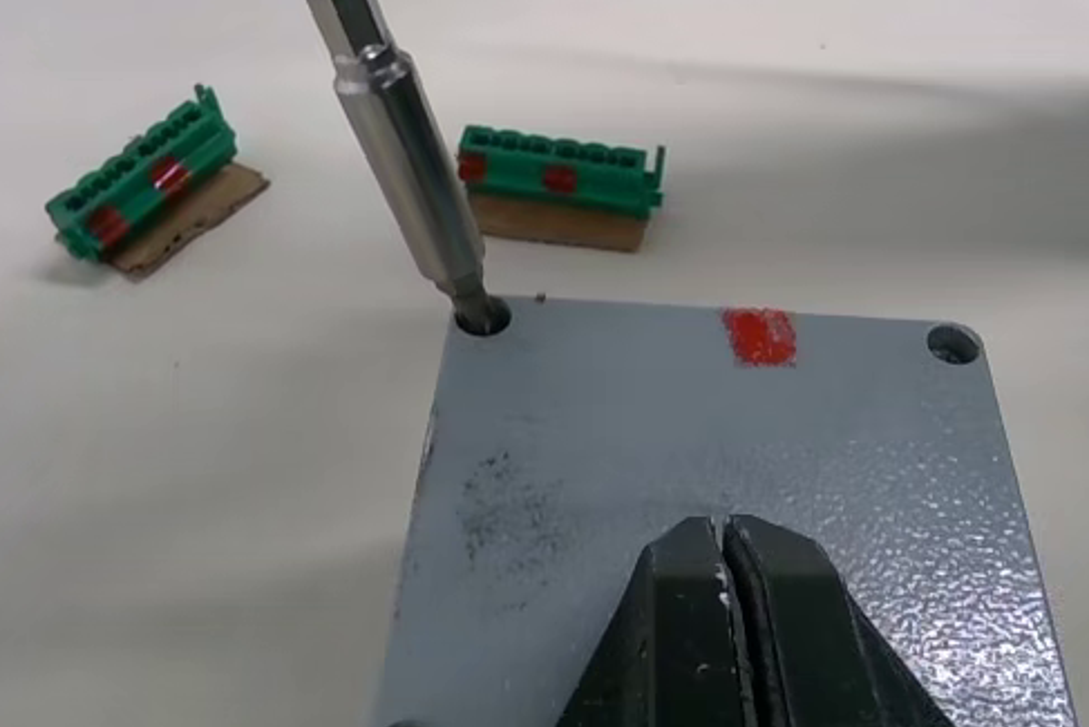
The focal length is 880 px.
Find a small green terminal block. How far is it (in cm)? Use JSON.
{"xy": [191, 144], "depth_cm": 19.2}
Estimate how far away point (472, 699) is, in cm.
8.7
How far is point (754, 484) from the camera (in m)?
0.105
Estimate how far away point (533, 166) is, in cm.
19.2
